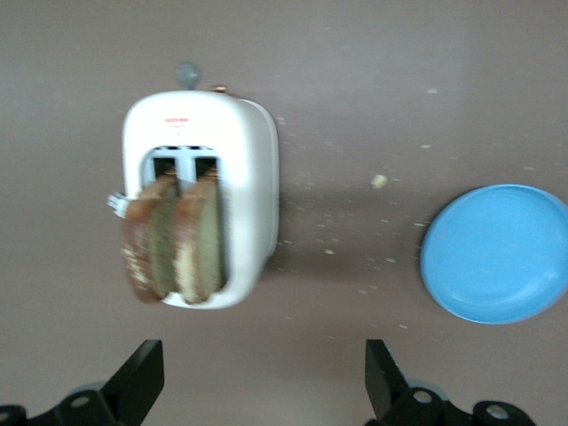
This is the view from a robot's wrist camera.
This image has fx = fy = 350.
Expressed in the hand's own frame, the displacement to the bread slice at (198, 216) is 6.1cm to the left, 5.2cm up and 11.9cm forward.
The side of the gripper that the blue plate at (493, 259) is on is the right.
